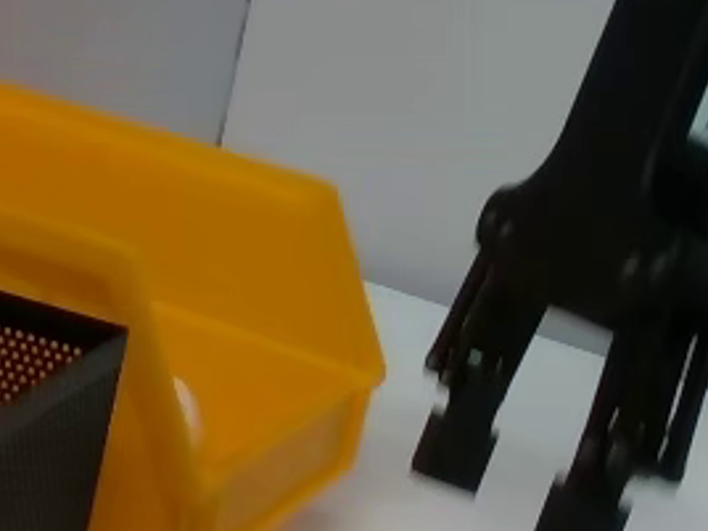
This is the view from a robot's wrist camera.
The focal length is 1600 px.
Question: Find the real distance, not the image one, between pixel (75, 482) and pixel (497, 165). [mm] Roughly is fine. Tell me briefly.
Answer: Approximately 518 millimeters.

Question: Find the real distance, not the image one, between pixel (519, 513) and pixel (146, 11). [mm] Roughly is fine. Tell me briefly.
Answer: Approximately 331 millimeters.

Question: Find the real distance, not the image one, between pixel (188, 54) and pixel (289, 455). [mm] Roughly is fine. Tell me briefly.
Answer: Approximately 397 millimeters.

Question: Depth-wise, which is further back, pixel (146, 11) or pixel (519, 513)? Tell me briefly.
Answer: Pixel (146, 11) is farther.

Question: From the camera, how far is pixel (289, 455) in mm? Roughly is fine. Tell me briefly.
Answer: It's about 520 millimeters away.

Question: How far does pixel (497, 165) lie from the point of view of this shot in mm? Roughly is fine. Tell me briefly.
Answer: The camera is 896 millimeters from pixel (497, 165).

